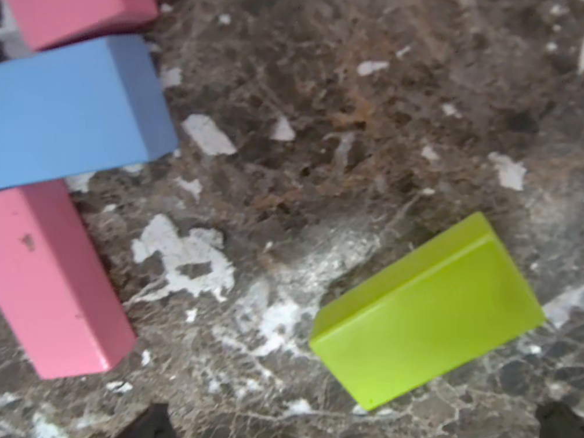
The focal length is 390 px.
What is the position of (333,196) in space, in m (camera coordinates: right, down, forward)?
(0.013, -0.006, 0.114)

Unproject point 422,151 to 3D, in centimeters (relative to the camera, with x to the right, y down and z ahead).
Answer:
(3.6, -1.7, 10.2)

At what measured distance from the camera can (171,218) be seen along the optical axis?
0.131 meters

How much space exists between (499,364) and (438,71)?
0.292 ft

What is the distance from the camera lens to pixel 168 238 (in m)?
0.134

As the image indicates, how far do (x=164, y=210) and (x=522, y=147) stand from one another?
10.7cm

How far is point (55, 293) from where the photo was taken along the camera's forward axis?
133 millimetres

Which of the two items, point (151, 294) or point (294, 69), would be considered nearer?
point (294, 69)

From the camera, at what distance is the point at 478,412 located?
0.128m

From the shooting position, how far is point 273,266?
0.128m

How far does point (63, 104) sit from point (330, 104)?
67 millimetres

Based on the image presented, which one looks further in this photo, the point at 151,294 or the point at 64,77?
the point at 151,294

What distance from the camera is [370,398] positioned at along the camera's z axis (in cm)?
11.7

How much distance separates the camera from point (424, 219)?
0.109 metres

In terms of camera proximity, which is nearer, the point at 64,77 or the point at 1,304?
the point at 64,77

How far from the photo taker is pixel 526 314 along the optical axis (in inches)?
3.72

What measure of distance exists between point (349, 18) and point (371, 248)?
0.060m

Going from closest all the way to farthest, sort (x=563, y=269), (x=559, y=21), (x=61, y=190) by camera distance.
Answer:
(x=559, y=21) < (x=563, y=269) < (x=61, y=190)

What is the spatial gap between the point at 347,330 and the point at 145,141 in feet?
0.233

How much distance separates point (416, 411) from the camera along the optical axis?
135 millimetres

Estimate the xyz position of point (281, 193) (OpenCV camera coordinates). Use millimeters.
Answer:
(-2, -7, 118)

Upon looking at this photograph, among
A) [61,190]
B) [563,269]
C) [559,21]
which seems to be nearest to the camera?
[559,21]

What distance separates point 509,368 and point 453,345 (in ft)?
0.110
